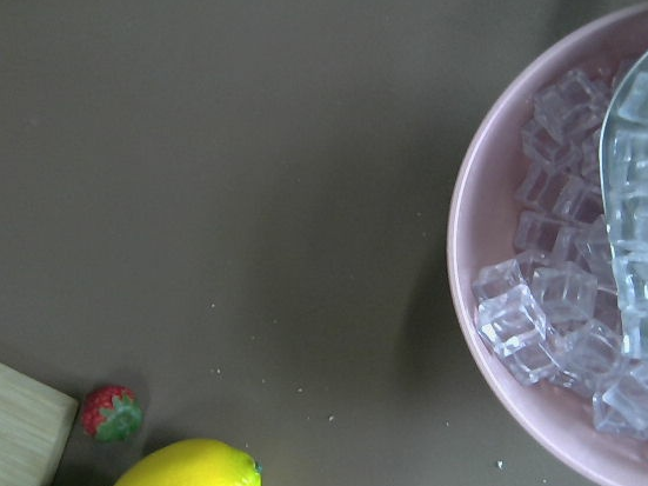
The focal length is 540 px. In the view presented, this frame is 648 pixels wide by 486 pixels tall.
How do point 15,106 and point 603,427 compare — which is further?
point 15,106

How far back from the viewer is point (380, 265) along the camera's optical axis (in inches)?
12.82

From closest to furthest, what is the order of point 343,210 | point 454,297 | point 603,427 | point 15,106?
point 454,297
point 603,427
point 343,210
point 15,106

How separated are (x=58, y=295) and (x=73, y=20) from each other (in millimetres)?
183

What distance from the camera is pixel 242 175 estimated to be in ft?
1.123

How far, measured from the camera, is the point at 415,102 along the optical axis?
32.6cm

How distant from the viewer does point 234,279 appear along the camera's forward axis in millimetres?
340

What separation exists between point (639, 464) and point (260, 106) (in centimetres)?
27.6

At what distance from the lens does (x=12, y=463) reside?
34.5cm

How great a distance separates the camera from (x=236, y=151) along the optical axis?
13.53 inches

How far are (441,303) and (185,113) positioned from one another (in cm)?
20.0

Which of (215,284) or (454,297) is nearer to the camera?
(454,297)

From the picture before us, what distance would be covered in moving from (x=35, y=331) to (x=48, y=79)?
0.167 metres

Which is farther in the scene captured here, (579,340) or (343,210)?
(343,210)

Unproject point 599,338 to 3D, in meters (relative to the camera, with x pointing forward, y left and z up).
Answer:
(0.244, -0.125, -0.043)

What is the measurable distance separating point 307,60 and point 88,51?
148 millimetres

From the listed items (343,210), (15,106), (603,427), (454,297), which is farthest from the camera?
(15,106)

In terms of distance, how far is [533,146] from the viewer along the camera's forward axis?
0.272 m

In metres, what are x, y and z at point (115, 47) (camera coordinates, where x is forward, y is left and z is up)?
(0.360, 0.137, 0.128)

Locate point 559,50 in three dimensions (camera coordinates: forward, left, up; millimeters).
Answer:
(218, -96, 79)

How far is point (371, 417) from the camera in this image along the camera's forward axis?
0.323 meters

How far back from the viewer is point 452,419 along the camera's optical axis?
0.315 m

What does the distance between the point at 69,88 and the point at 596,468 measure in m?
0.369
